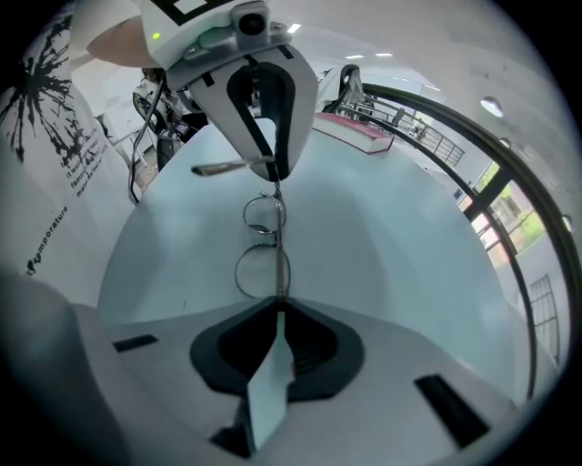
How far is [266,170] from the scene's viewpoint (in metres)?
0.10

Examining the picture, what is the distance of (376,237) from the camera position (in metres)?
0.17

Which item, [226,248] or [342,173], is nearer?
[226,248]

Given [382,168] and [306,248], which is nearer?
[306,248]

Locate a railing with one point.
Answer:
(446, 149)

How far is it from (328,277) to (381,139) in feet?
1.41

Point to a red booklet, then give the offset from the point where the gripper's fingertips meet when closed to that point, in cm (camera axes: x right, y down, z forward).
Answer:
(356, 135), offset (20.6, -33.4, 21.8)

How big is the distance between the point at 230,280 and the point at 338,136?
47.6 cm

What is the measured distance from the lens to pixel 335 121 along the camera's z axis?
35.3 cm

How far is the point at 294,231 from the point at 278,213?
0.03 meters

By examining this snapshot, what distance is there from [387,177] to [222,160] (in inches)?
14.75

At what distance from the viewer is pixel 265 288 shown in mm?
128

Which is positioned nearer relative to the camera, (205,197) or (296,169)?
(205,197)

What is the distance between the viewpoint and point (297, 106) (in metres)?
0.09

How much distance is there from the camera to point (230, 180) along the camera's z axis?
0.22m

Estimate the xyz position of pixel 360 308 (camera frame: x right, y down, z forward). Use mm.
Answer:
(74, 77, 118)

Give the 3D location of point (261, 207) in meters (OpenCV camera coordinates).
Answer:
(-0.035, -0.033, 0.184)

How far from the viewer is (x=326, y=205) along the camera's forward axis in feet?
0.65

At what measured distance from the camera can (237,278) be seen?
0.13 metres
